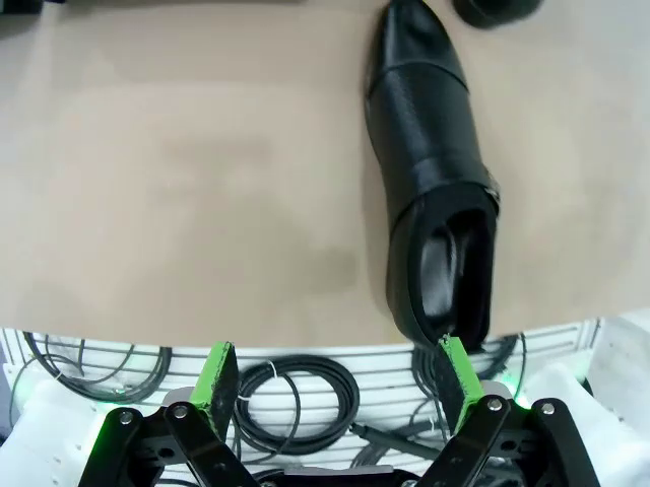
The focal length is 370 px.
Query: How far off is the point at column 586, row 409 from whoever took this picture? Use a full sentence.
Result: Measured from the camera, the point at column 586, row 409 is 449 mm away.
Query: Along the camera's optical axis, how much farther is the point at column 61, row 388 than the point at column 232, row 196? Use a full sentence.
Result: How much farther the point at column 61, row 388 is than the point at column 232, row 196 from the camera: 136 mm.
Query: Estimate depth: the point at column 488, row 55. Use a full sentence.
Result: The camera sees the point at column 488, row 55 at a depth of 283 mm.
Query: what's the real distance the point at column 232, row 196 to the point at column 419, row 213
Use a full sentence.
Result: Going straight from the point at column 232, row 196 to the point at column 419, row 213 covers 146 mm.
